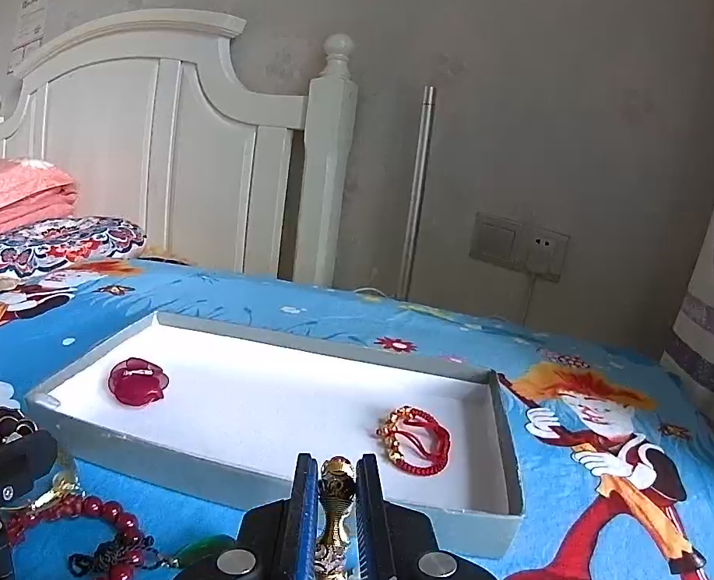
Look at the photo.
* **est. distance the spot at pixel column 268, row 482 to the spot at pixel column 36, row 451 (inches):** 4.5
* **more remote of the spot at pixel column 268, row 482 and the spot at pixel column 501, row 469:** spot at pixel column 501, row 469
* **measured depth of the spot at pixel column 36, row 451 (inches):** 5.5
* **the spot at pixel column 501, row 469 to the spot at pixel column 514, row 505 dist (inches):** 1.7
* **spatial distance the spot at pixel column 502, row 577 to the spot at pixel column 420, row 296 (inches):** 29.9
* **excess range of the spot at pixel column 420, row 296 relative to the spot at pixel column 514, row 505 (inches):** 28.6
